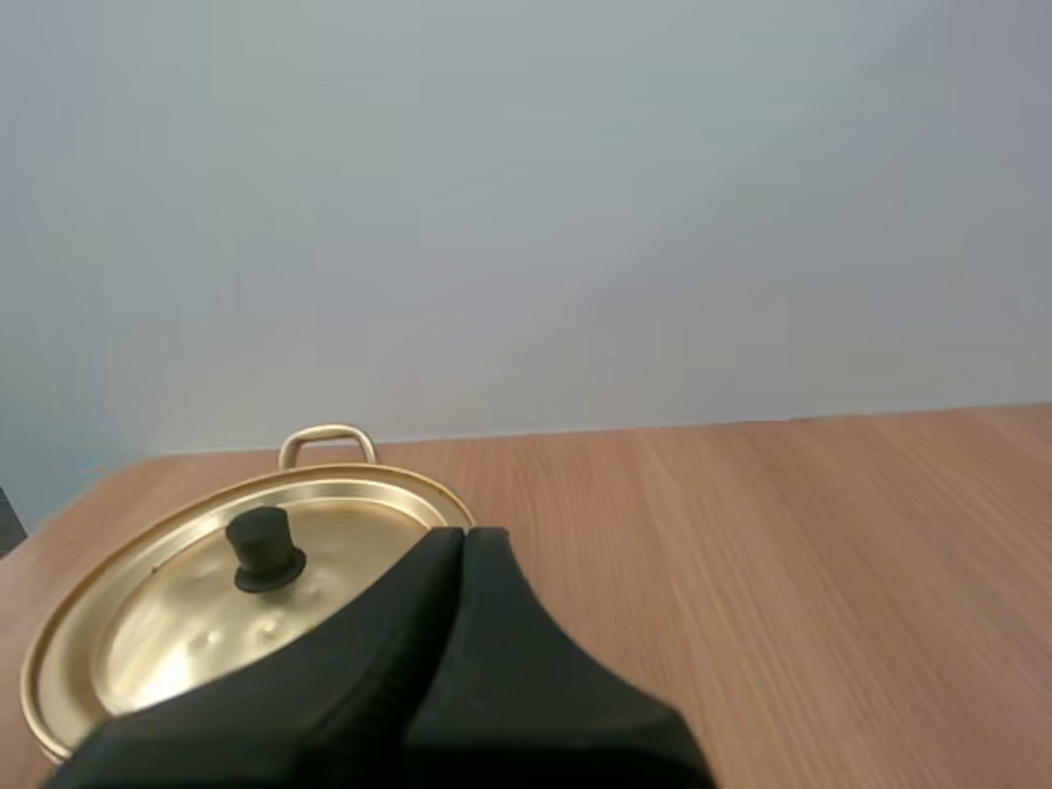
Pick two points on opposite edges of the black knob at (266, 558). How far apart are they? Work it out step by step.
True span ≈ 3.1 cm
Edge pixels: (250, 509), (276, 587)
Apparent span = sqrt((276 - 250)^2 + (587 - 509)^2) = 82 px
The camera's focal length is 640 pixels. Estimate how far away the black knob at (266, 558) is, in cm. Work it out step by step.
Distance from the camera = focal length * true span / apparent span = 640 * 3.1 / 82 = 24.2 cm
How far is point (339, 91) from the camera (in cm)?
39.9
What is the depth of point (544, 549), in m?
0.378
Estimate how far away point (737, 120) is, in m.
0.411
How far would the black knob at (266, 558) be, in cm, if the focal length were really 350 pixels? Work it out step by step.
Distance from the camera = focal length * true span / apparent span = 350 * 3.1 / 82 = 13.2 cm
